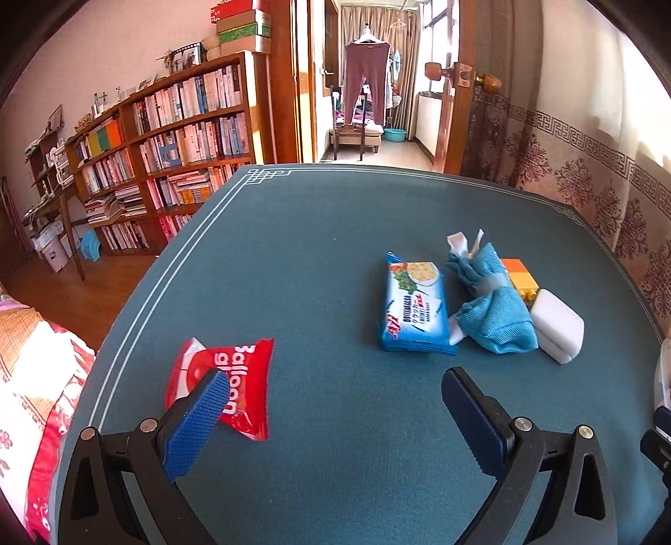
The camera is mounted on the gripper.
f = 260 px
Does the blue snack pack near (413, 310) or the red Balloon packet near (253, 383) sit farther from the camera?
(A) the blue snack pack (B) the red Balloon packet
A
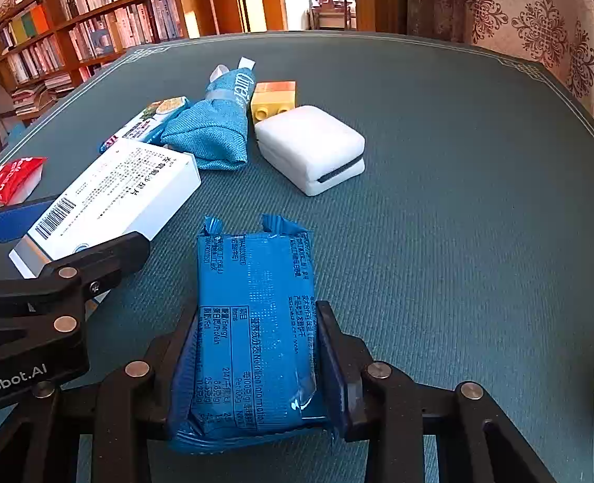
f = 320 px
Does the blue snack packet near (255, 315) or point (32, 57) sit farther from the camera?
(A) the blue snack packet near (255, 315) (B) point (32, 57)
B
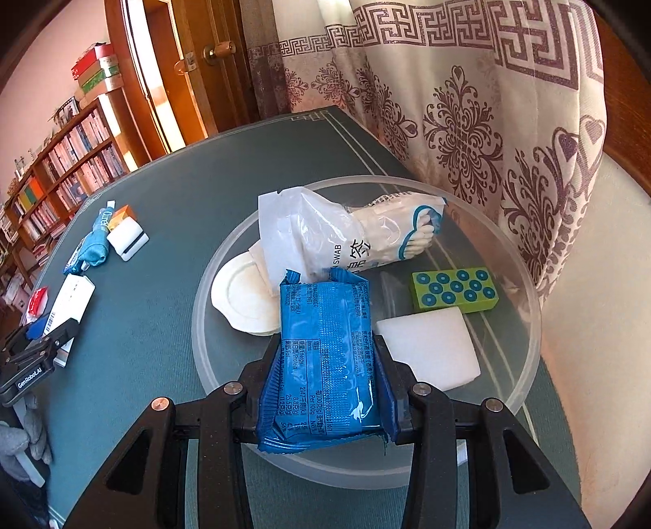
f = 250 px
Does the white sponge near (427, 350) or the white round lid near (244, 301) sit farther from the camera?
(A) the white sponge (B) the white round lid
B
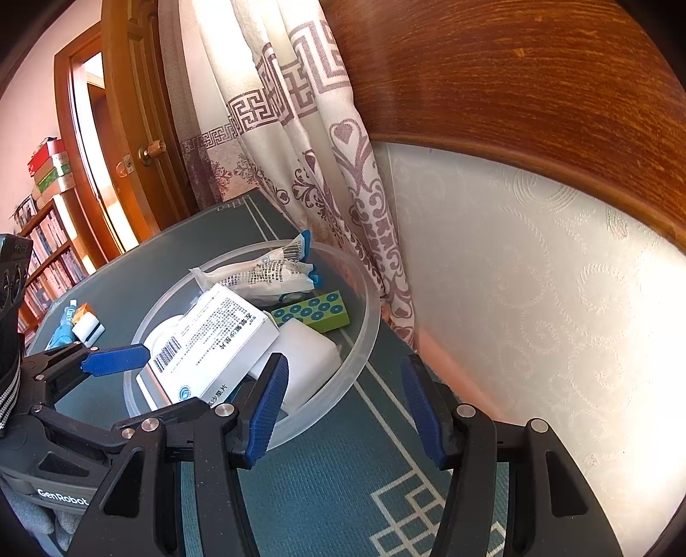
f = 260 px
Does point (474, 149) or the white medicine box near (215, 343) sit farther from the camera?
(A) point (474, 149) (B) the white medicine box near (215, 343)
B
